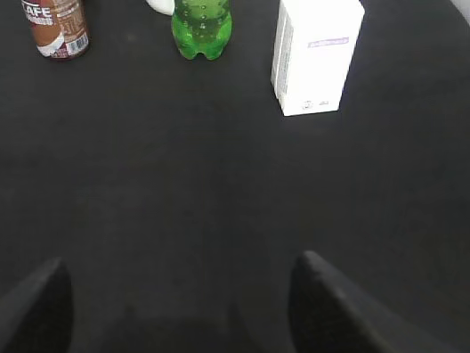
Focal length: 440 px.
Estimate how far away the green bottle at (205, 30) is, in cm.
41.8
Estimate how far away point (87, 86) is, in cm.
41.2
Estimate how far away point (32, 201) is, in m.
0.343
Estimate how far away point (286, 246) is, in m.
0.302
